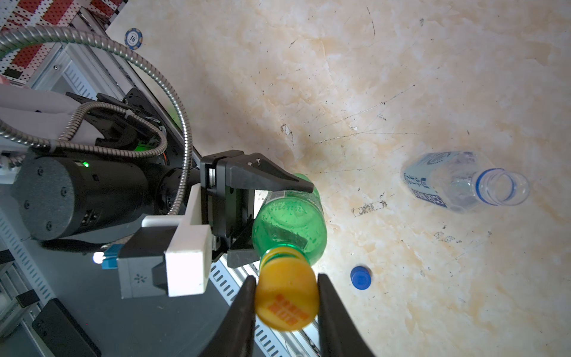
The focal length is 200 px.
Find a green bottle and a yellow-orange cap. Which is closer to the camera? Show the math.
Green bottle: at (290, 225), depth ≈ 14.6 cm
Yellow-orange cap: at (287, 304), depth ≈ 8.1 cm
Comparison: 8.1 < 14.6
Answer: yellow-orange cap
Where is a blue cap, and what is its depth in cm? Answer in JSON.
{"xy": [361, 278], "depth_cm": 33.4}
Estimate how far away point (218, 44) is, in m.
0.38
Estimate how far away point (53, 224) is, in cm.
14.2
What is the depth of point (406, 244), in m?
0.33
